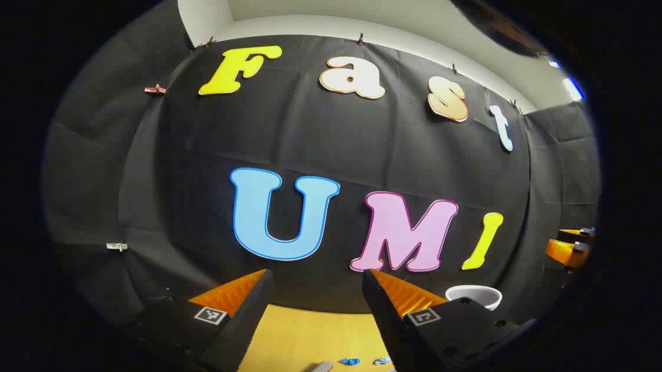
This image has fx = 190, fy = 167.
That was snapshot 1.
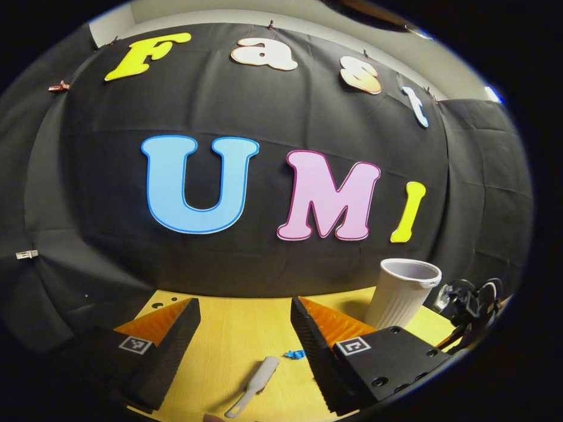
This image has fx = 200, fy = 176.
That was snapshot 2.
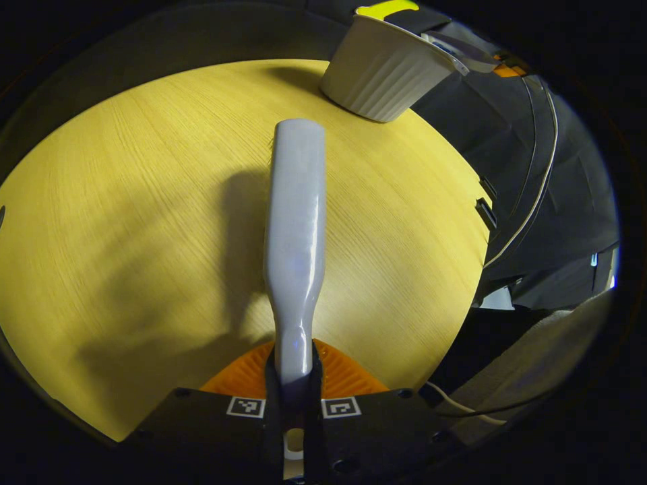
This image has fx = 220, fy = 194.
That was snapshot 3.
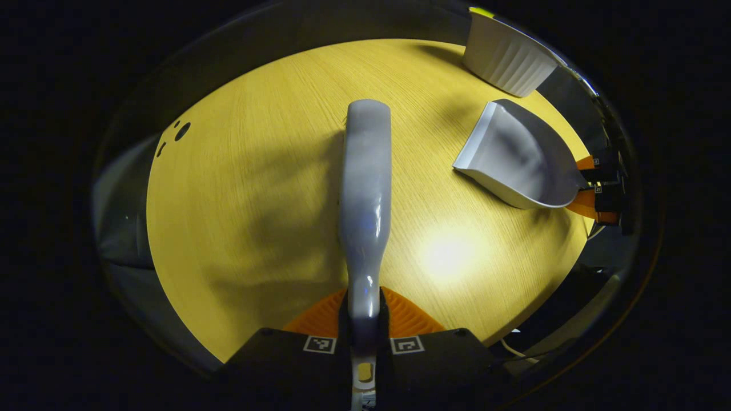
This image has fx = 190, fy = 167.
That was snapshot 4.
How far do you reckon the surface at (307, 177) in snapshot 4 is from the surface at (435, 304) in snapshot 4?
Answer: roughly 18.9 centimeters
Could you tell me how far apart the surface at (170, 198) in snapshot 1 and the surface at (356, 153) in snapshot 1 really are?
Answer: roughly 62.9 centimeters
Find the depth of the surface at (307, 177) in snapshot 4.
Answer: roughly 16.6 centimeters
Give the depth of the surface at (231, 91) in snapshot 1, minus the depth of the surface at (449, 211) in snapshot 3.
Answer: 21.7 centimeters
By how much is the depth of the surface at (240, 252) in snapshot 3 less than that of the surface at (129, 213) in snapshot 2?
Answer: 24.4 centimeters
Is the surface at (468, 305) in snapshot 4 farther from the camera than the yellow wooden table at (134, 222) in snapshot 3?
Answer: yep
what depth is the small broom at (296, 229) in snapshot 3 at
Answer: roughly 10.0 centimeters
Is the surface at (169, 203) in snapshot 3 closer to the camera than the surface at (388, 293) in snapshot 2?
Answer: yep
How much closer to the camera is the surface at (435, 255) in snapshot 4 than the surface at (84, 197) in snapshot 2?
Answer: 17.8 centimeters
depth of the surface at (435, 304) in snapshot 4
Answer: roughly 14.7 centimeters
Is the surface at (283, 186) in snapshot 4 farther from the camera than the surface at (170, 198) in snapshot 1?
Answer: nope
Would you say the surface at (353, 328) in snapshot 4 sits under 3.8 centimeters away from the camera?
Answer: nope
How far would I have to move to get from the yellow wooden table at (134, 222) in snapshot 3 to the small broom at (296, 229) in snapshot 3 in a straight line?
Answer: roughly 14.2 centimeters
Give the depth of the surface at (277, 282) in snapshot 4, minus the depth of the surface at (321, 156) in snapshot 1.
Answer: -35.6 centimeters
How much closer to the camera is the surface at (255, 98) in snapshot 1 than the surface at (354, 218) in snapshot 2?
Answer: 9.1 centimeters
